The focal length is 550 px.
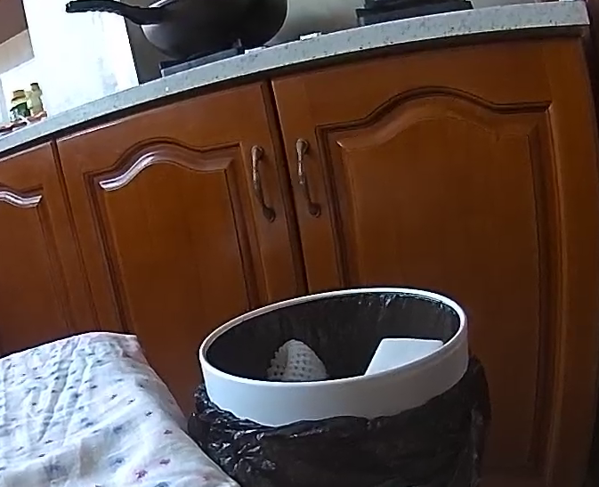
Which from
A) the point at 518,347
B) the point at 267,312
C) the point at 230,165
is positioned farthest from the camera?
the point at 230,165

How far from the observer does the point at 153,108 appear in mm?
920

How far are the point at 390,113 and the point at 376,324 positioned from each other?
374 mm

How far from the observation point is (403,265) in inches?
32.65

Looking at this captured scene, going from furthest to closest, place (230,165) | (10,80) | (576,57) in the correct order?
(10,80) > (230,165) > (576,57)

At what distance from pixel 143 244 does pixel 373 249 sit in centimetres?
43.8

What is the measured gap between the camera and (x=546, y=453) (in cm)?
79.5

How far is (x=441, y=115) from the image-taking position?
2.453 feet

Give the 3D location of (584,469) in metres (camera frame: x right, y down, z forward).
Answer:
(0.495, 0.336, 0.771)

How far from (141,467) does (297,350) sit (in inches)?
7.80

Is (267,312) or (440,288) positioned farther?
(440,288)

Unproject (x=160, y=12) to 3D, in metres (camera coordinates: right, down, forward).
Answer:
(-0.259, -0.490, 1.053)

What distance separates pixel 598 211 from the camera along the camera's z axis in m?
0.68

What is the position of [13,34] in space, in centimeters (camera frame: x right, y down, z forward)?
(-94.8, -78.4, 166.5)

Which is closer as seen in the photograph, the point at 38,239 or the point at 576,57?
the point at 576,57

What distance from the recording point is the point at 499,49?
0.68 meters

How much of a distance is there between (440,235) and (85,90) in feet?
3.39

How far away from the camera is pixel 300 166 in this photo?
0.85 meters

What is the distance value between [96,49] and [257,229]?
0.78 meters

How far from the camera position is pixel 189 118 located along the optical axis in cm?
89.8

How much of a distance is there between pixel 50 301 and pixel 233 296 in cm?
49.1

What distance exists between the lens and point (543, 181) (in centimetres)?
71.3

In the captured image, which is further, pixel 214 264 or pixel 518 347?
pixel 214 264
